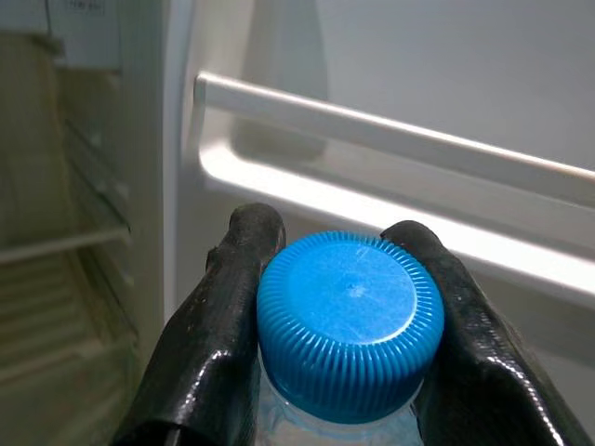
deeper of the point at x=179, y=36 and the blue cap at x=350, y=320: the point at x=179, y=36
camera range to the point at x=468, y=203: 16.4 cm
range offset the point at x=353, y=167 behind the point at x=405, y=431: 11.2 cm
the point at x=448, y=153-the point at x=252, y=174 closer to camera: the point at x=448, y=153
camera range to the point at x=476, y=146: 14.2 cm
